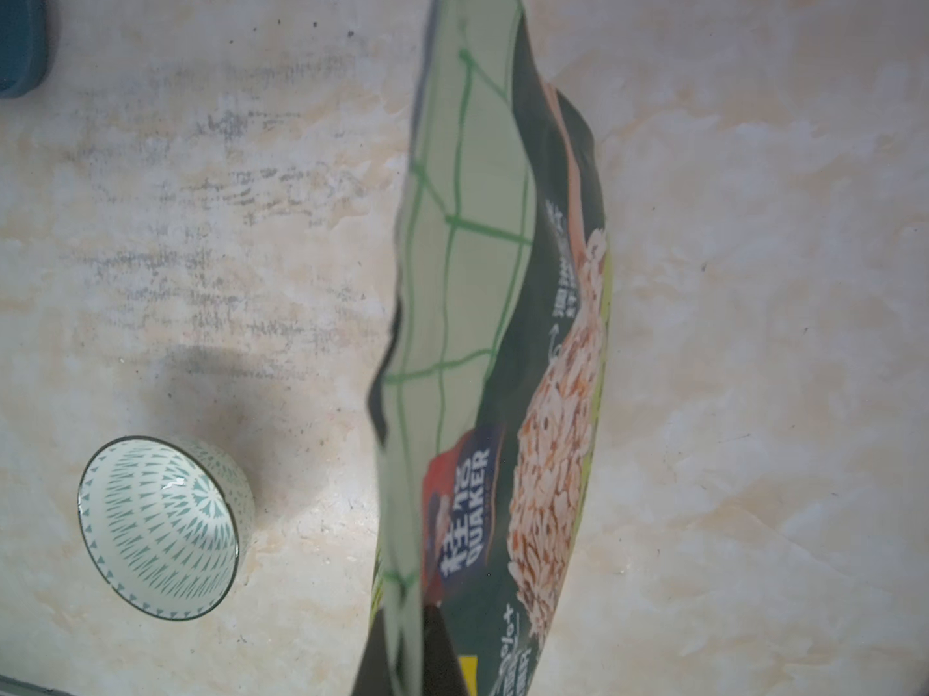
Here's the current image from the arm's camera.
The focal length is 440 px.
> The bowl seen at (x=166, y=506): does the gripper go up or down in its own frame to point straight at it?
Down
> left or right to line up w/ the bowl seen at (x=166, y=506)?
Left
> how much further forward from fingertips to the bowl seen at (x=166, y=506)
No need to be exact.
17 centimetres
